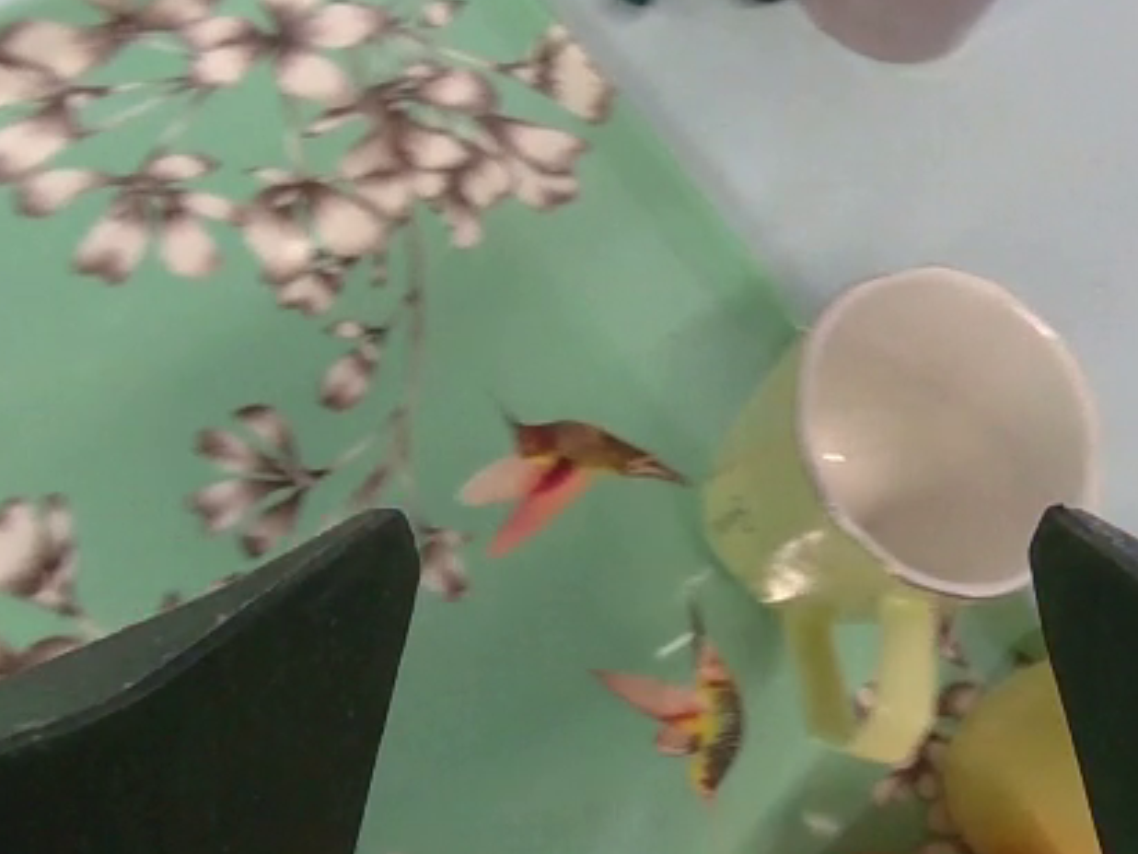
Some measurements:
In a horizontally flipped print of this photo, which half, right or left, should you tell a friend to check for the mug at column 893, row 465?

left

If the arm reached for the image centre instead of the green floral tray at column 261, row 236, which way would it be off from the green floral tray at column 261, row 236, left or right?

right

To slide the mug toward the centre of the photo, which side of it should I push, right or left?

right

